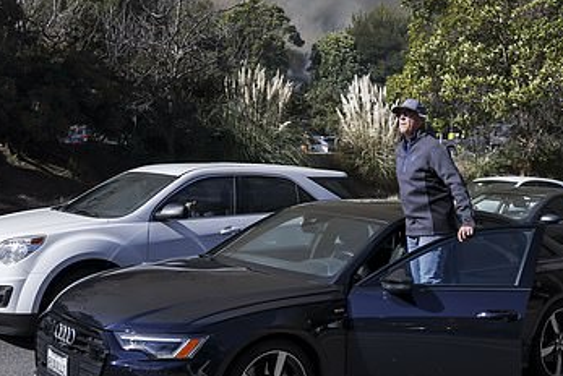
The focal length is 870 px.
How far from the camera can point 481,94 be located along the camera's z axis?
20197mm

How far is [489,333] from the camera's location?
5.15 metres

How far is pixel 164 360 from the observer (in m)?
4.43

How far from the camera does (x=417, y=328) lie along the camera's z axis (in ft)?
16.6

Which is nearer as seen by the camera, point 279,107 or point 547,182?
point 547,182

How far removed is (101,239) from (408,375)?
10.5ft

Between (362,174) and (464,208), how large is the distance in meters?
15.2

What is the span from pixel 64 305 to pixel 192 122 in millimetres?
14032

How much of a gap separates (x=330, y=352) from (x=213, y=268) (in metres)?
1.09

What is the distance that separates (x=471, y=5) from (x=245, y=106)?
5809 mm

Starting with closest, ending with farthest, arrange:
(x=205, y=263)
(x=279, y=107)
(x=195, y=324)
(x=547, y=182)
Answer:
(x=195, y=324)
(x=205, y=263)
(x=547, y=182)
(x=279, y=107)

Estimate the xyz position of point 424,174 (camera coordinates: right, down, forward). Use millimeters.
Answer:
(972, -95, 5899)

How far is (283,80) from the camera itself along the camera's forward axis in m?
20.3

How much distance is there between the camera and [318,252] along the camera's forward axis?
5.61m

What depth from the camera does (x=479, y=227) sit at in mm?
5798

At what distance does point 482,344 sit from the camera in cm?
513

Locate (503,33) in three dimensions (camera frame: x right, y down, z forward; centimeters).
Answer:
(519, -361, 2000)

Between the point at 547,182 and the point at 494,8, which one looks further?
the point at 494,8

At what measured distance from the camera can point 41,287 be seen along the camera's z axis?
687 cm

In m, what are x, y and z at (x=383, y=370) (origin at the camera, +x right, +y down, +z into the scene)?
(0.58, 1.04, 5.01)

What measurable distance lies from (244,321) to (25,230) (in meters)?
3.20

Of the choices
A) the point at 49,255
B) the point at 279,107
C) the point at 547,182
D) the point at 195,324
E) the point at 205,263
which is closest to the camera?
the point at 195,324

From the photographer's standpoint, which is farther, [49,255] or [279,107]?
[279,107]
